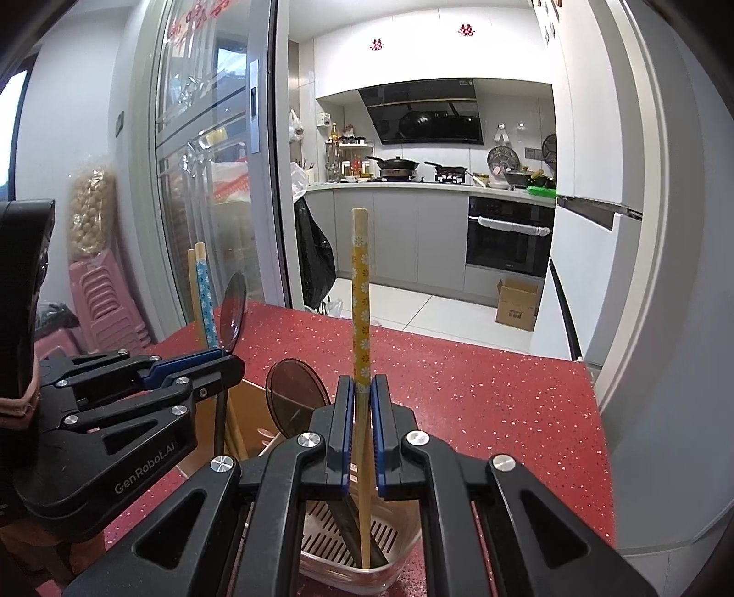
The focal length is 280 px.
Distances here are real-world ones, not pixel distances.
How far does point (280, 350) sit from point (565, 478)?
1.429 ft

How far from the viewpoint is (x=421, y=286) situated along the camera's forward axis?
2.00 m

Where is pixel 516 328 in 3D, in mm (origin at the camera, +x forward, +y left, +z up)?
(1511, -944, -88)

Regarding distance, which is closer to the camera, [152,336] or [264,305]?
[264,305]

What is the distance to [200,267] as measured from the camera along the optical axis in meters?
0.17

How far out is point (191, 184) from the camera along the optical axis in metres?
0.66

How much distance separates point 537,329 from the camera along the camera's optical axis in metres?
1.10

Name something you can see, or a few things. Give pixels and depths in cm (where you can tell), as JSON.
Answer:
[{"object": "holder", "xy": [358, 567]}, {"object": "yellow-flowered chopstick", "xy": [361, 293], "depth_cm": 12.2}]

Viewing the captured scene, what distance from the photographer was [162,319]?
1.03 metres

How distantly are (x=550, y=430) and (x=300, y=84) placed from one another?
2789 mm

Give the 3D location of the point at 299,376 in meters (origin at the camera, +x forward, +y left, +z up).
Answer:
(0.147, 0.032, -0.034)

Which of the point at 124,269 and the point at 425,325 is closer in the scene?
the point at 124,269

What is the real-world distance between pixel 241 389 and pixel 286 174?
0.49 m

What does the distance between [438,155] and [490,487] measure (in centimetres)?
238.3

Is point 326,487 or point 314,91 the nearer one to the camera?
point 326,487

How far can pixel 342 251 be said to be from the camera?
2236 millimetres

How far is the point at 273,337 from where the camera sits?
0.48 m

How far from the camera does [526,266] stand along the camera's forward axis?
1.52 metres
